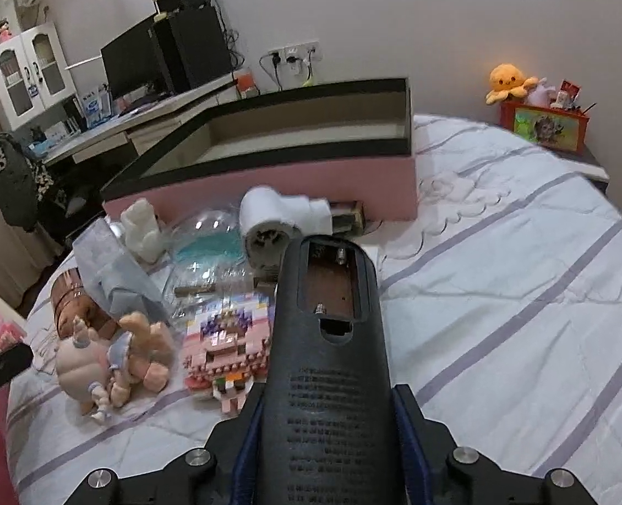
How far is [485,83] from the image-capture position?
3.650ft

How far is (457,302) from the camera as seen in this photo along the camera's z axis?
16.0 centimetres

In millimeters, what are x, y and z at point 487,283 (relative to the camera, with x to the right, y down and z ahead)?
(95, 14, 165)

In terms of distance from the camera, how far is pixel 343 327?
0.395 ft

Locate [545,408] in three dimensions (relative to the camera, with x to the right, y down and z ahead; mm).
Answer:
(96, 60, 103)

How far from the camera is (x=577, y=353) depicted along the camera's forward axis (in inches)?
4.63

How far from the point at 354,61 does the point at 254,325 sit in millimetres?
1424

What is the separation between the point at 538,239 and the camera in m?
0.184

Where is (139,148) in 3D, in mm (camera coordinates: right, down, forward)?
(-714, -460, 1256)

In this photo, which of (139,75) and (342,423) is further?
(139,75)

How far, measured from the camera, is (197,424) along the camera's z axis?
0.136 meters

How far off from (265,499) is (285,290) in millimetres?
79

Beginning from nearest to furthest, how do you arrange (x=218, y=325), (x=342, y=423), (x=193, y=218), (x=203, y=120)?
(x=342, y=423)
(x=218, y=325)
(x=193, y=218)
(x=203, y=120)

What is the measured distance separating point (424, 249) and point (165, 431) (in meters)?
0.175

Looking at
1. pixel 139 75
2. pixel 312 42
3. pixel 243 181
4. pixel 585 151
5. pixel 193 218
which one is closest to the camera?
pixel 243 181

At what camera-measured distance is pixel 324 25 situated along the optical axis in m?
1.207

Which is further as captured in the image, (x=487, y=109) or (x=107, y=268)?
(x=487, y=109)

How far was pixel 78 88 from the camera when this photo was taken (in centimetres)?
184.5

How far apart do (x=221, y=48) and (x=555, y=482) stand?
1670 millimetres

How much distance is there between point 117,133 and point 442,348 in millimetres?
1550

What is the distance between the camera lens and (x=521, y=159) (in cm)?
27.1

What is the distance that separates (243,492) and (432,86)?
1465 millimetres

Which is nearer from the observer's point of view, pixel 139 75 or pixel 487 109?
pixel 487 109
